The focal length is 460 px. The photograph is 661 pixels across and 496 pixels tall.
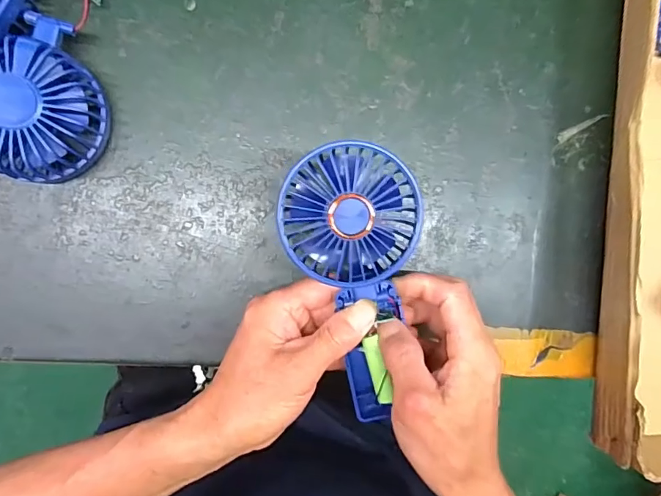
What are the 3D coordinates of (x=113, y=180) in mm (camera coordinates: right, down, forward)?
(-154, -48, 326)

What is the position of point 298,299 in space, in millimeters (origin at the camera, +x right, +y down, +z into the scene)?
(-20, 33, 293)

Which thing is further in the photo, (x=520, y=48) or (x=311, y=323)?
(x=520, y=48)

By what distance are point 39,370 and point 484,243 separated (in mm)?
1108

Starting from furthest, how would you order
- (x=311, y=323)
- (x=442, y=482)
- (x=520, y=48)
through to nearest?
(x=520, y=48) > (x=311, y=323) > (x=442, y=482)

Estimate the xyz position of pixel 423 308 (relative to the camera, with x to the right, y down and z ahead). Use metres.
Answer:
(0.067, 0.044, 0.334)

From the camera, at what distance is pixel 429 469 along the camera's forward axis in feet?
0.879

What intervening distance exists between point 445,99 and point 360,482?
1.000 feet

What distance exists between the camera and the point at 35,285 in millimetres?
328

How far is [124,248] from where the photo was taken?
0.330 metres

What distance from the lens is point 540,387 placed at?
112.8 cm

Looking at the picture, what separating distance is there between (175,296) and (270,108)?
0.154 m

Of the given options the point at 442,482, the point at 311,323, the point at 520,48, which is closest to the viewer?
the point at 442,482

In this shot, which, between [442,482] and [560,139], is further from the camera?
[560,139]

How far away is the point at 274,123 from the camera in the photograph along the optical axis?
0.338 metres

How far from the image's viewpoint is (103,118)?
309 millimetres

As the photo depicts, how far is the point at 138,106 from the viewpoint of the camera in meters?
0.328

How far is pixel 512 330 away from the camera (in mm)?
363

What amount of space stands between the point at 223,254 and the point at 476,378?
0.192m

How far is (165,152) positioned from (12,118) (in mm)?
90

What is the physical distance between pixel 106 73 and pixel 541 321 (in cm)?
37.6

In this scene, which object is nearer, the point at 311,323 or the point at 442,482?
the point at 442,482

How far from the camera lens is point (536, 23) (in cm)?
35.5
